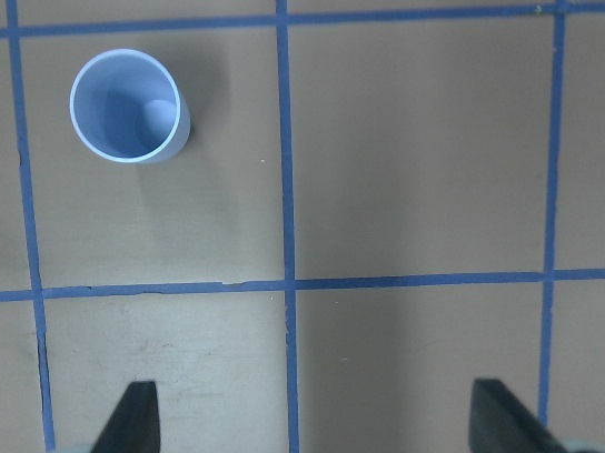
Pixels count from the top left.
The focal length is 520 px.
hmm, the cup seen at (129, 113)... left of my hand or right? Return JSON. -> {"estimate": "left"}
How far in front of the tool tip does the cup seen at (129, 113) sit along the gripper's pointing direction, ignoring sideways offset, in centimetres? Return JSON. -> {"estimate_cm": 33.7}
